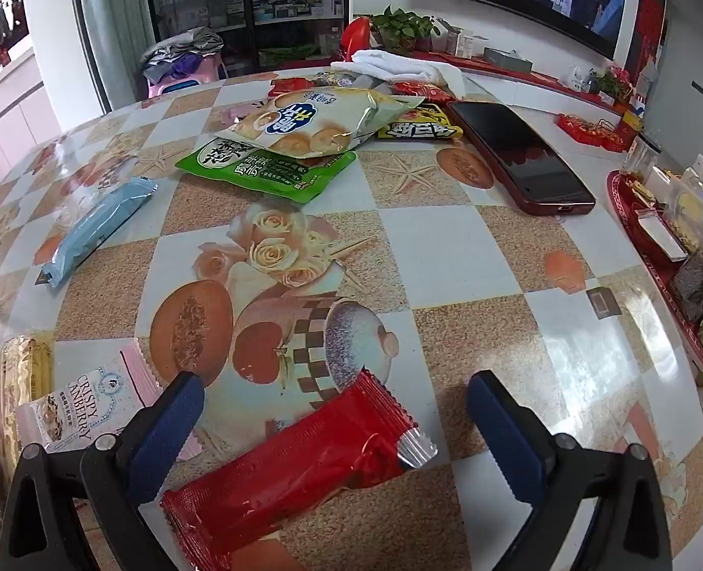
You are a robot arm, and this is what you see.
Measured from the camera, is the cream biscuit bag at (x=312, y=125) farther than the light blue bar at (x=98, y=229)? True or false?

True

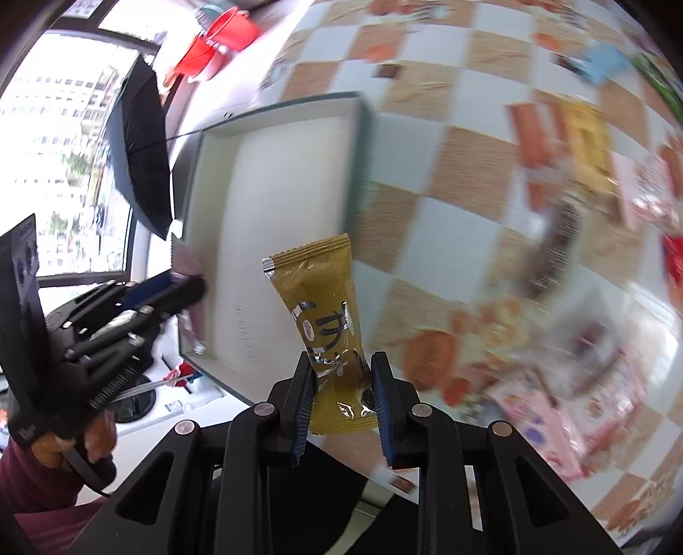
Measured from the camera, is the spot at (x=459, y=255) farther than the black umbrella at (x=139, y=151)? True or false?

False

